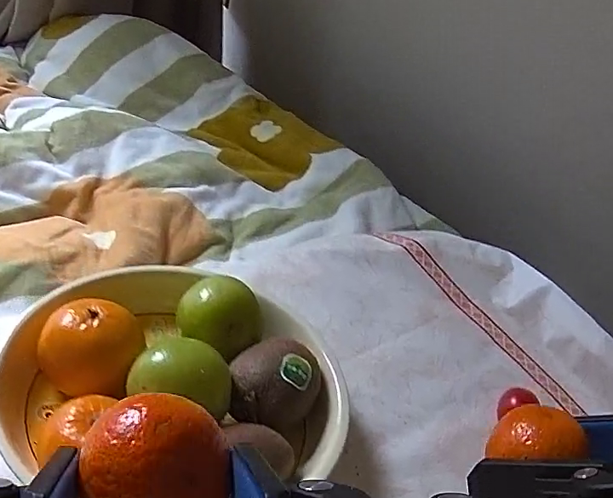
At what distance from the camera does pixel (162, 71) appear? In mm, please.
1108 mm, roughly.

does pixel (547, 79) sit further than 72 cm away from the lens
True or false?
True

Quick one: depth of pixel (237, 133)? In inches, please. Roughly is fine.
41 in from the camera.

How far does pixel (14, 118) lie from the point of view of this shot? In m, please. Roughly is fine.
0.95 m.

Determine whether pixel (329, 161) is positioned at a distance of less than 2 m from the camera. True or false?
True

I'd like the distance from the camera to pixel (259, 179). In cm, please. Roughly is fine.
About 94 cm.

